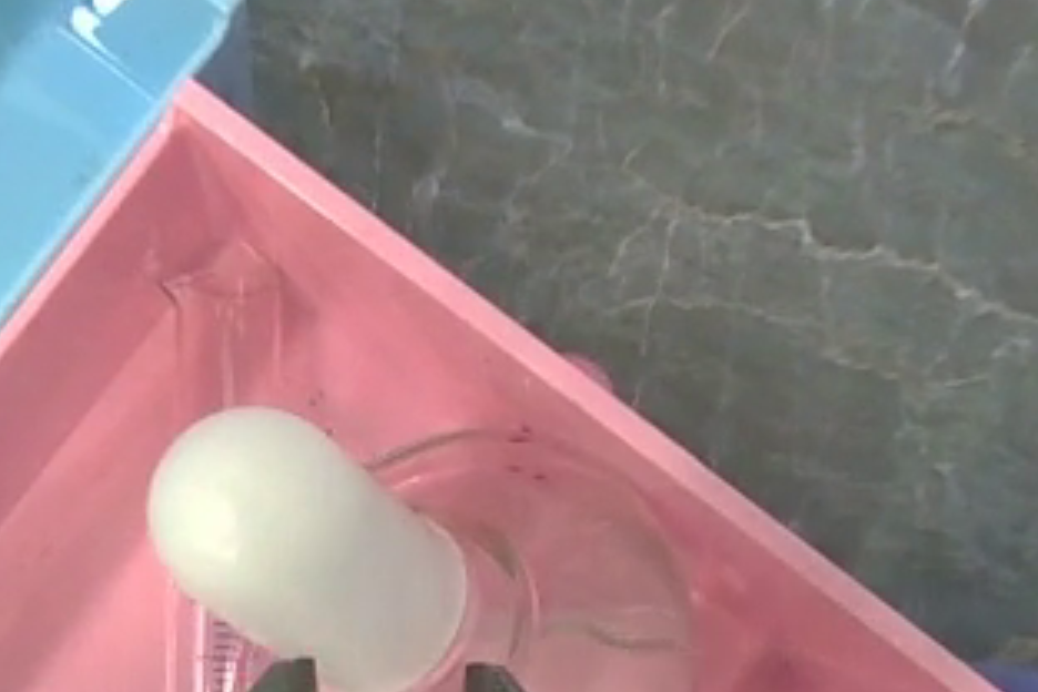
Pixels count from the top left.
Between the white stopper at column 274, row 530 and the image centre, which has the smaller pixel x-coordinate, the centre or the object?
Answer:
The object.
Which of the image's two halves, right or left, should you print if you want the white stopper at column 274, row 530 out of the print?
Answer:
Right.
